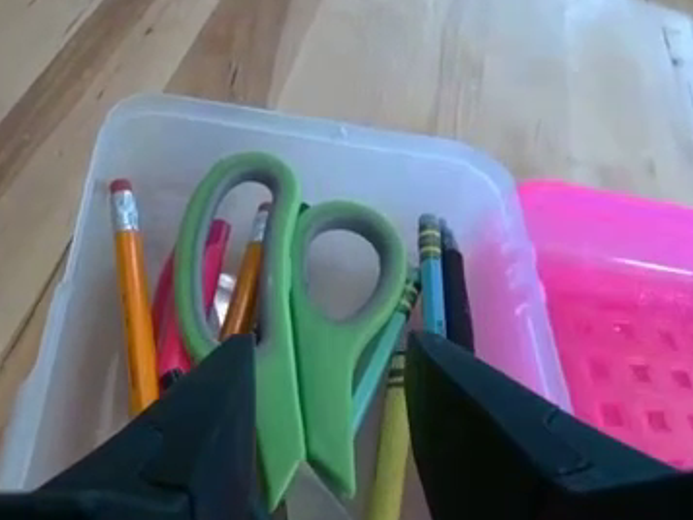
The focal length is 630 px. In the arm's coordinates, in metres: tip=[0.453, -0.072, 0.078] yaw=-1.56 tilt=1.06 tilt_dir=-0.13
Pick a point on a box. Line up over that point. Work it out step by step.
Box: at (72, 365)
Going straight down, the gripper lands at: (234, 501)
Error right in the image ≈ -0.049 m
Error up in the image ≈ 0.033 m
Image right, in the arm's axes = (cos(yaw), sin(yaw)) = (cos(-1.56), sin(-1.56)) = (0.011, -1.000)
Image up, in the arm's axes = (-sin(yaw), cos(yaw)) = (1.000, 0.011)
Move = error right · image right + error up · image up = -0.049 · (0.011, -1.000) + 0.033 · (1.000, 0.011) = (0.032, 0.049) m
New position = tip + move = (0.453, -0.072) + (0.032, 0.049) = (0.485, -0.023) m
Length of the move = √(0.032² + 0.049²) = 0.059 m
Lined up to begin with (within 0.02 m)? 0.059 ≥ 0.02, so no
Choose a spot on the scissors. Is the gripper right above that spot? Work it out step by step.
Scissors: at (296, 315)
Going straight down, the gripper lands at: (234, 501)
Error right in the image ≈ 0.004 m
Error up in the image ≈ 0.032 m
Image right, in the arm's axes = (cos(yaw), sin(yaw)) = (cos(-1.56), sin(-1.56)) = (0.011, -1.000)
Image up, in the arm's axes = (-sin(yaw), cos(yaw)) = (1.000, 0.011)
Move = error right · image right + error up · image up = 0.004 · (0.011, -1.000) + 0.032 · (1.000, 0.011) = (0.032, -0.004) m
New position = tip + move = (0.453, -0.072) + (0.032, -0.004) = (0.485, -0.076) m
Length of the move = √(0.032² + (-0.004)²) = 0.032 m
Lined up (within 0.02 m)? 0.032 ≥ 0.02, so no
